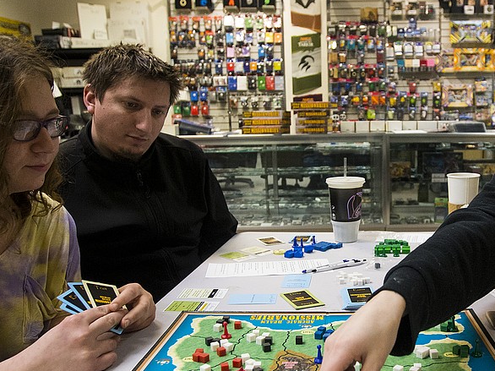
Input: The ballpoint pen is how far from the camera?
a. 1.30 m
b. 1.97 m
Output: a
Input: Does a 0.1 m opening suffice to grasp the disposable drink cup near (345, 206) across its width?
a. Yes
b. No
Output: a
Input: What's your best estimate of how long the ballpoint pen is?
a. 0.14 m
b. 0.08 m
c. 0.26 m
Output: a
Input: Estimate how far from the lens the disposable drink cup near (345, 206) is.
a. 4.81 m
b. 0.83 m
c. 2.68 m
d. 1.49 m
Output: d
